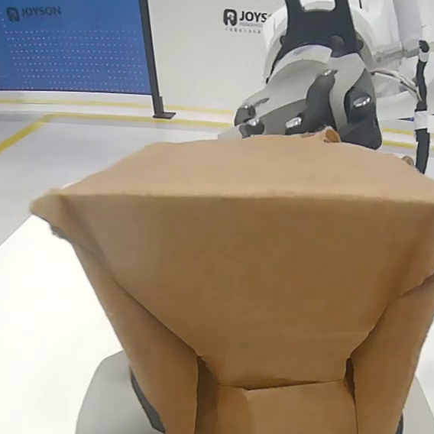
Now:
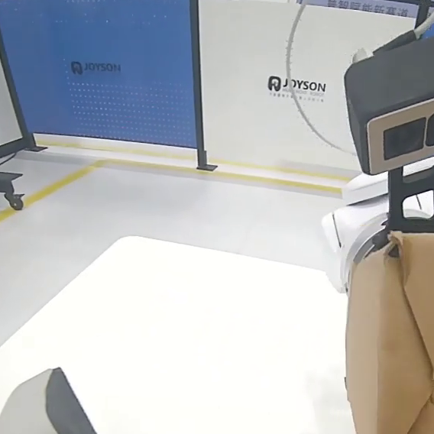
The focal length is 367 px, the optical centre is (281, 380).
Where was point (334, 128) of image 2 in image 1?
hidden
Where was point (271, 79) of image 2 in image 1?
[226, 13]
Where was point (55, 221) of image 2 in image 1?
[4, 183]
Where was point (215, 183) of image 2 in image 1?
[173, 132]
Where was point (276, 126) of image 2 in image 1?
[236, 65]
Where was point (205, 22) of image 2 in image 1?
out of view
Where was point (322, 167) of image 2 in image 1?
hidden
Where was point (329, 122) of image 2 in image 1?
hidden
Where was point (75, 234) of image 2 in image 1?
[27, 197]
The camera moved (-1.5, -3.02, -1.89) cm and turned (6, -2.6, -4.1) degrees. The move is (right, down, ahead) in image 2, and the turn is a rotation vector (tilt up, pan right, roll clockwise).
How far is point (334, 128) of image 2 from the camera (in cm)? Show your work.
Same point in image 1: hidden, so can't triangulate
Estimated depth ≈ 259.8 cm
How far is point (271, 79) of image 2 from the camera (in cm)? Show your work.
Same point in image 1: (226, 13)
Lens distortion: too large to triangulate
Estimated depth ≈ 244.0 cm
